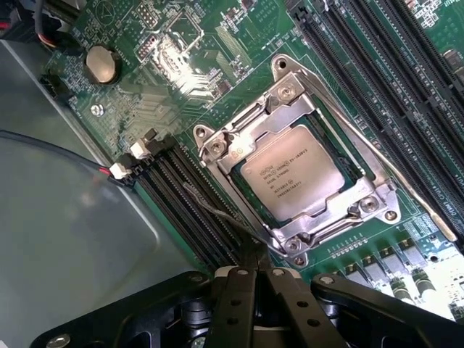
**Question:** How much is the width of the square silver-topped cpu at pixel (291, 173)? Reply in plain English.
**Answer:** 1.7 in, roughly.

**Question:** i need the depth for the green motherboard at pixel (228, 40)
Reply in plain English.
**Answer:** The depth is 5.7 in.

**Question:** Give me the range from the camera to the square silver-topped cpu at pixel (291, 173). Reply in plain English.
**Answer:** Close to 5.8 in.

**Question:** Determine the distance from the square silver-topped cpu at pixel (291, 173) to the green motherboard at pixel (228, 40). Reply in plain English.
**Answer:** I'd say 3.0 in.

